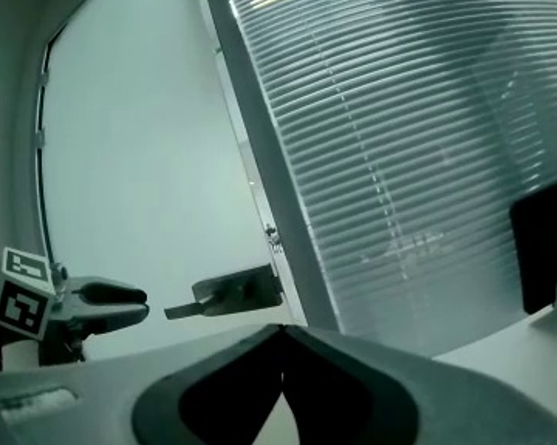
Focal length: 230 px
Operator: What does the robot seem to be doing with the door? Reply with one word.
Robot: Opening
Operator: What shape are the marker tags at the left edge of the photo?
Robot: Square
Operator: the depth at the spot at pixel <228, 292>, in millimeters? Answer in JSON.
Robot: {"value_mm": 399}
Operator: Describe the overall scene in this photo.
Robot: The view is tilted and looks toward a pale door with a metal handle, next to a glass panel with horizontal blinds. A gripper fills the bottom of the view, and another gripper-like jaw with black-and-white square markers is at the left. The whole picture has a greenish tint.
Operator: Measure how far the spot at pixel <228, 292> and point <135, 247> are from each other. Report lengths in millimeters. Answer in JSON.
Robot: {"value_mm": 322}
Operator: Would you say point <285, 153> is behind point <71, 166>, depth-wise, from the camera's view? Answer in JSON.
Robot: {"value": false}
